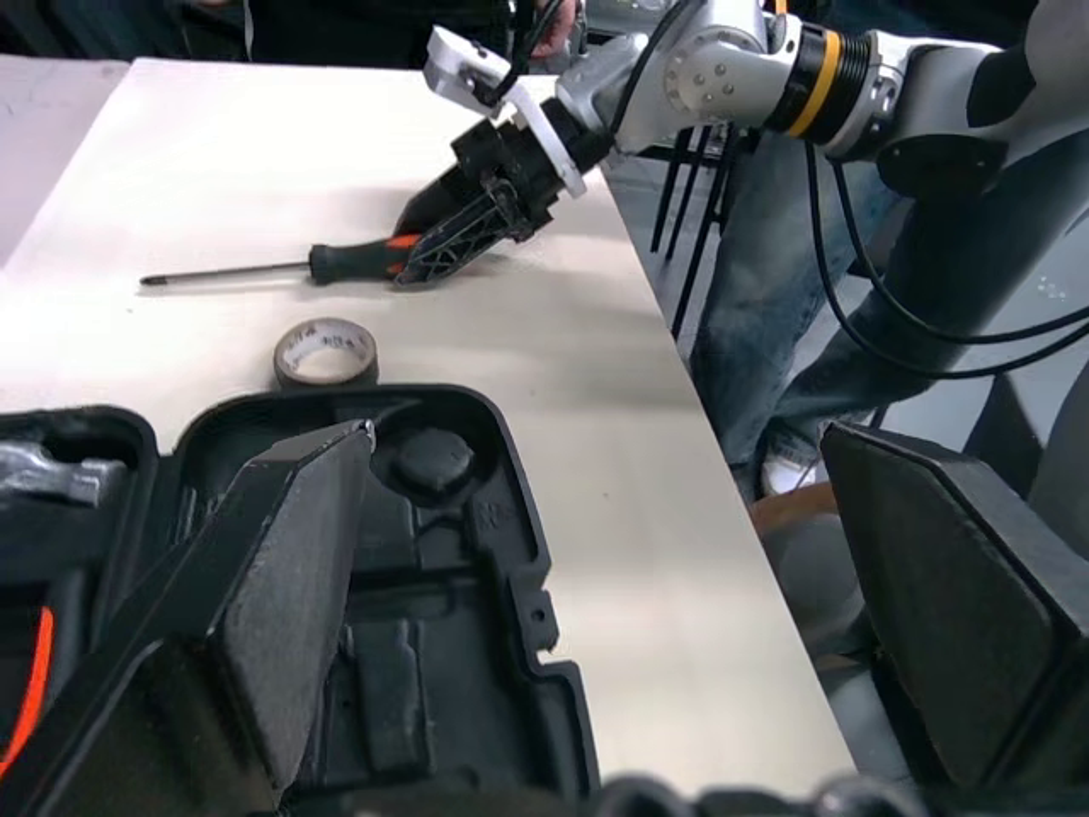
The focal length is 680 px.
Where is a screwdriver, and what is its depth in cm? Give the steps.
Location: (380, 259)
Edge pixels: (147, 286), (409, 255)
Apparent size = √((409 − 147)² + (286 − 255)²) = 264 px
True size ≈ 14.1 cm
Depth = focal length × true size / apparent size = 680 × 14.1 / 264 = 36.3 cm
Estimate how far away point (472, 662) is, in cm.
23.5
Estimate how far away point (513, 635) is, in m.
0.239
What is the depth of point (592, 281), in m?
0.410
